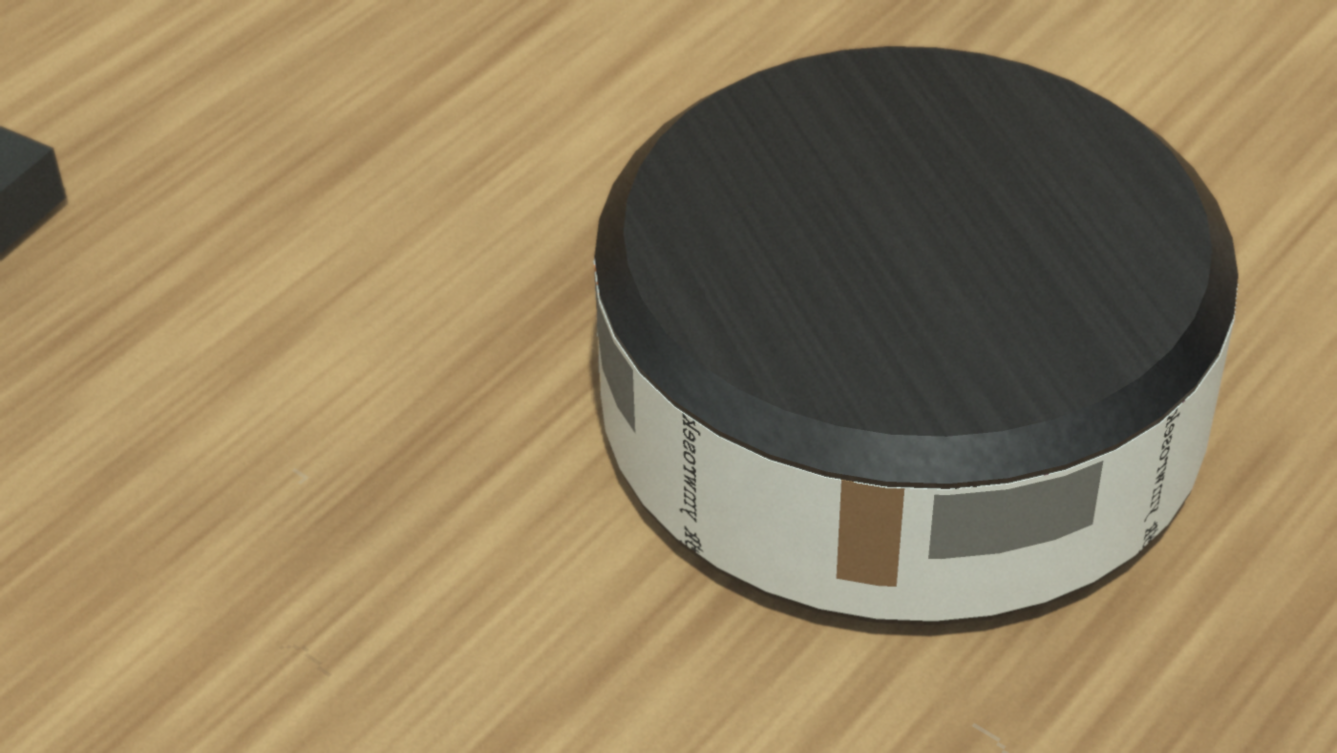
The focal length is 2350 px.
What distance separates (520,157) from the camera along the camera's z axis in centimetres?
37.5

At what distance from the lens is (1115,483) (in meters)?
0.29

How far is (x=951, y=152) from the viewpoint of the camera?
320mm

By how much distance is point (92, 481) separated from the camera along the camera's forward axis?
12.89 inches

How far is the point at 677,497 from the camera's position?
0.31m

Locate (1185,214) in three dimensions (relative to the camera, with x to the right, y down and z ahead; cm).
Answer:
(6.8, -2.1, 31.0)

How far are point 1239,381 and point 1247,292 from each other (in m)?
0.02

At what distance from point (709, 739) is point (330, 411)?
79mm

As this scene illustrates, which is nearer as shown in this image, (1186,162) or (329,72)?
(1186,162)

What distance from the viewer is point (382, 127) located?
38.1cm

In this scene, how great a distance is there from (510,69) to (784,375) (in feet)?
0.39

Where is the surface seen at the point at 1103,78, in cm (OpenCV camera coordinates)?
(7.2, -4.9, 38.7)

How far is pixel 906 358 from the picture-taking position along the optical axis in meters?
0.29

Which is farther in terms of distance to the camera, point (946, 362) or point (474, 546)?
point (474, 546)

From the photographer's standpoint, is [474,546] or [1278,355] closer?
[474,546]

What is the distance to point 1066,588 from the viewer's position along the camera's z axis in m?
0.30

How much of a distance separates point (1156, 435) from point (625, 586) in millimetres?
73
